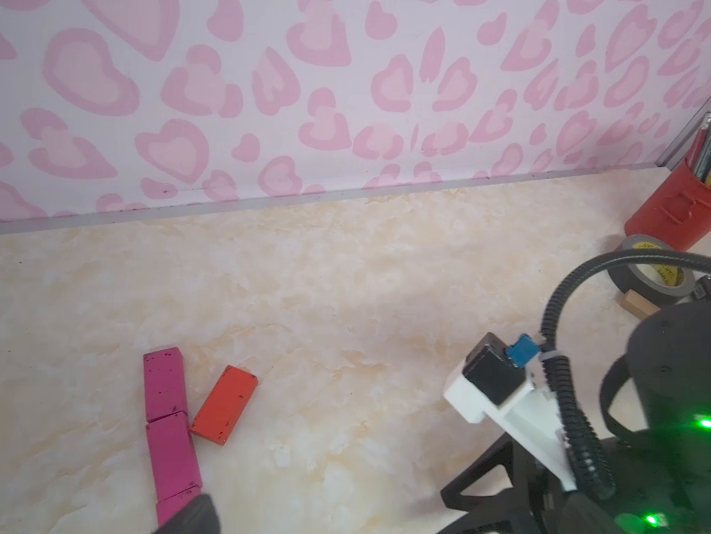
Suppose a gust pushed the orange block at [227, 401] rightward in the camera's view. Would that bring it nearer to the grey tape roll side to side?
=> yes
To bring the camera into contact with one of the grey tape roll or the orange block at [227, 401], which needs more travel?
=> the grey tape roll
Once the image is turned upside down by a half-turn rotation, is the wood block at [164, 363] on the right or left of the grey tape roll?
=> right
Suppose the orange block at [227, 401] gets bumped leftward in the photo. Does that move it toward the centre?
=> no
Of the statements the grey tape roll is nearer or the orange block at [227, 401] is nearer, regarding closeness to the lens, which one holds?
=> the orange block is nearer
